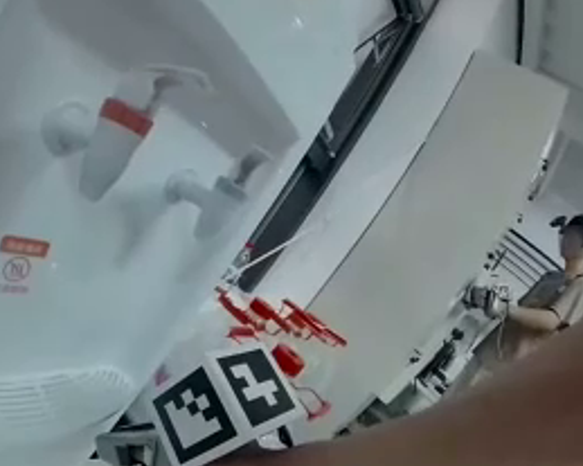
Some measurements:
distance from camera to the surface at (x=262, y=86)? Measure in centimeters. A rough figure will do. 23 cm
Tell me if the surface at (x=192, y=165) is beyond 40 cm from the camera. no
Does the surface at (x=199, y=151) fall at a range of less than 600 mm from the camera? yes
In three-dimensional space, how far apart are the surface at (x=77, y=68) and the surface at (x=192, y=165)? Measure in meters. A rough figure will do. 0.12 m
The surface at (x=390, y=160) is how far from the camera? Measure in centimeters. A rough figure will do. 153 cm
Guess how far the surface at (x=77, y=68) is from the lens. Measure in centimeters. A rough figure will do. 15 cm
